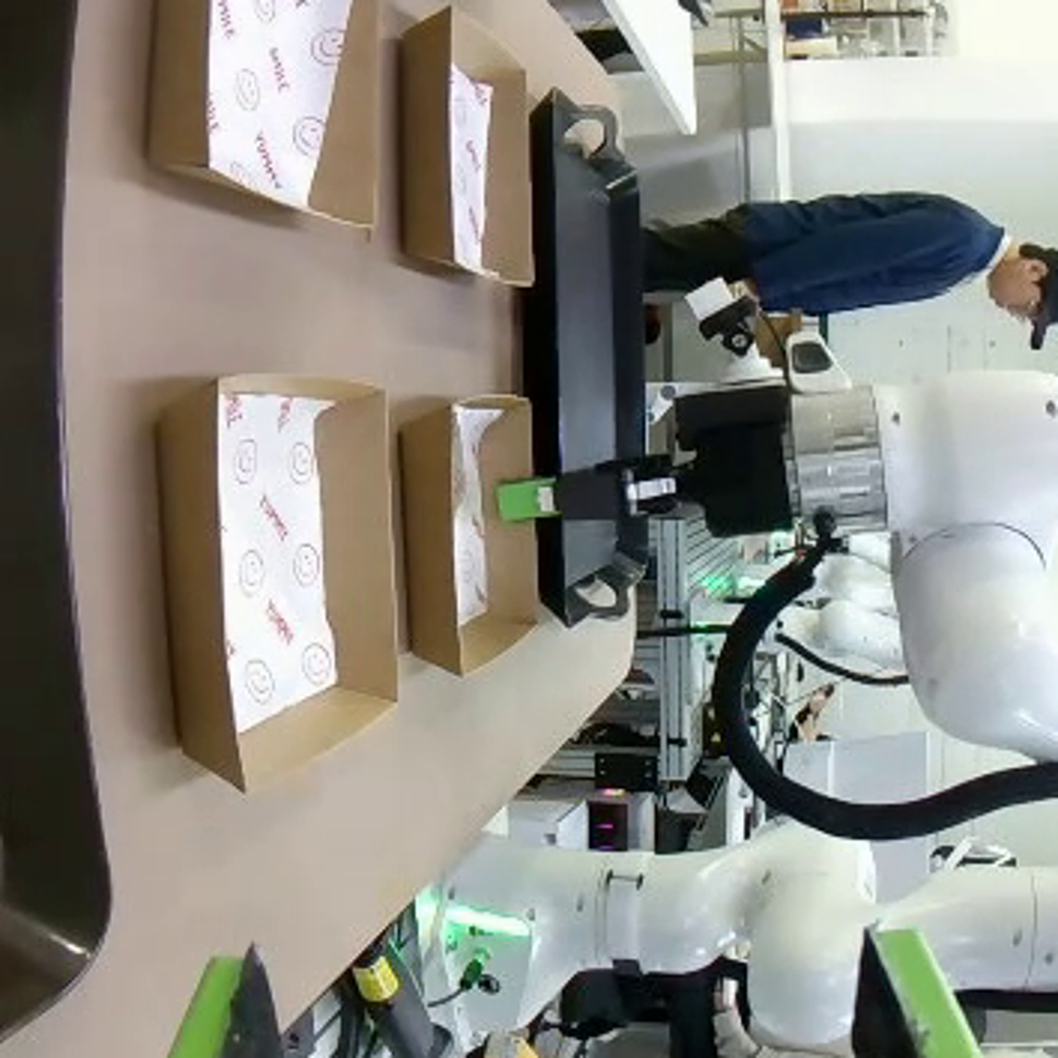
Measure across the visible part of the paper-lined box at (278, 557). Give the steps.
Actual span ~ 15.7 cm
Edges: (271, 374), (287, 768)
Apparent span = sqrt((287 - 271)**2 + (768 - 374)**2) = 394 px
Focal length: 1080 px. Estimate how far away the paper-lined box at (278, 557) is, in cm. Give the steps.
Depth = focal length * actual span / apparent span = 1080 * 15.7 / 394 = 43.0 cm
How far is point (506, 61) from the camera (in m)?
0.632
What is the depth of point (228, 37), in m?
0.365
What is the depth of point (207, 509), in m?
0.353
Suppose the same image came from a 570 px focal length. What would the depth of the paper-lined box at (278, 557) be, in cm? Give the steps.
Depth = focal length * actual span / apparent span = 570 * 15.7 / 394 = 22.7 cm
